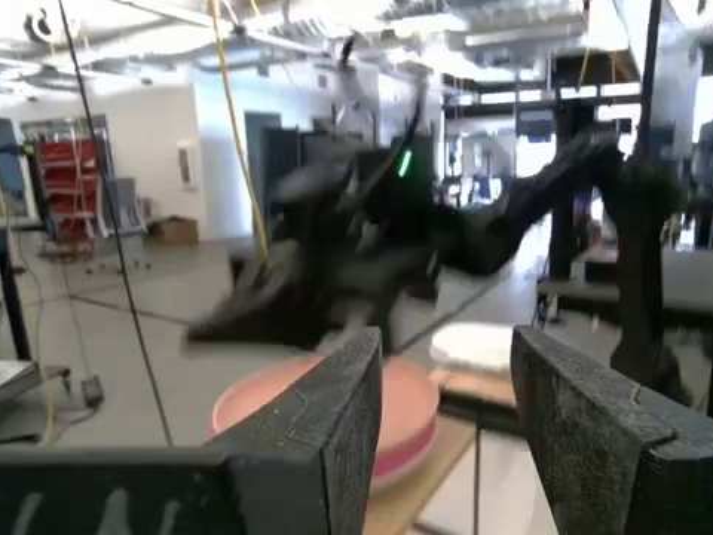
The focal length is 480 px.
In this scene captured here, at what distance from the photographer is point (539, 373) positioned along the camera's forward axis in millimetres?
86

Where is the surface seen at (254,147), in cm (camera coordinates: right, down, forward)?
(-105.7, -126.2, 521.4)

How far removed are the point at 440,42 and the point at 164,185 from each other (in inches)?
131.73

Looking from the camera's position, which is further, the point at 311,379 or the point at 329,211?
the point at 329,211

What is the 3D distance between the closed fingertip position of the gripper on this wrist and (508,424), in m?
0.674

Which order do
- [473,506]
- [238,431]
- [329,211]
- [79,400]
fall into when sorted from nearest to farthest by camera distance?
[238,431] < [329,211] < [473,506] < [79,400]

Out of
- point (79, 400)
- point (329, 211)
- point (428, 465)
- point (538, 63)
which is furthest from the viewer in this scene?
point (538, 63)

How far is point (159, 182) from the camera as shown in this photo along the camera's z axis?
558.1cm

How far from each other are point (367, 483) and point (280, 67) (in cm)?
550.3

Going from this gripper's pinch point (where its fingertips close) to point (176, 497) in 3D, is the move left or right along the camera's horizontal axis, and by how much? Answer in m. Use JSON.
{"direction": "left", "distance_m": 0.035}

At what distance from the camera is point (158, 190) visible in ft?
18.367

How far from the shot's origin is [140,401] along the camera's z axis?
245.3 cm

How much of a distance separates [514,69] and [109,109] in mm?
4265

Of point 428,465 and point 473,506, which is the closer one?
point 428,465

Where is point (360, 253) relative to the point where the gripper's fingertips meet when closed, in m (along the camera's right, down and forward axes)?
(-0.018, -0.031, 0.258)

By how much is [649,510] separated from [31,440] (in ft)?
8.532

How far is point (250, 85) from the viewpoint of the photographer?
5.150 meters

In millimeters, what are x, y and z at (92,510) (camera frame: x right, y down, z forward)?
(-19, 18, 37)

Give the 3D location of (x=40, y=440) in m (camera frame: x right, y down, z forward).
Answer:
(-1.320, 0.730, 2.146)

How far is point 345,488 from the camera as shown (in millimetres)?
70

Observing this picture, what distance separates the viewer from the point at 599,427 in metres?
0.065

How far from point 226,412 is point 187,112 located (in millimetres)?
5565

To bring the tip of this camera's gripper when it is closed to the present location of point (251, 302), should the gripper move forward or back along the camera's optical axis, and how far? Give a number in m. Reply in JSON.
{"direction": "forward", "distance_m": 0.227}

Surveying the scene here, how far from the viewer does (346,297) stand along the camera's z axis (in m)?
0.315

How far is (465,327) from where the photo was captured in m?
1.711

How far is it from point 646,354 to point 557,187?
0.280m
